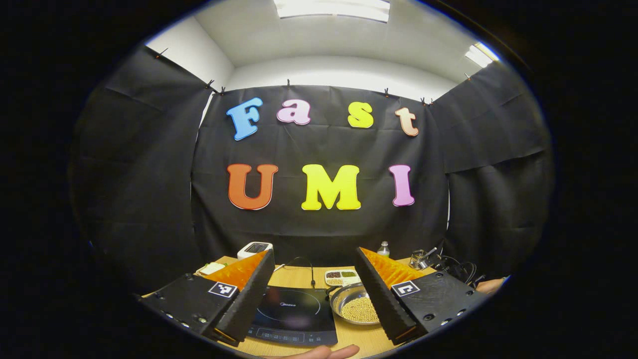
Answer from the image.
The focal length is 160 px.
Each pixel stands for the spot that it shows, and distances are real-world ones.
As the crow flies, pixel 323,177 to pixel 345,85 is 1023 millimeters.
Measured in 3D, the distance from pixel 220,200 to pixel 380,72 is 2030 millimeters.
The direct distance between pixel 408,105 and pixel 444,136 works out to 401 millimeters.
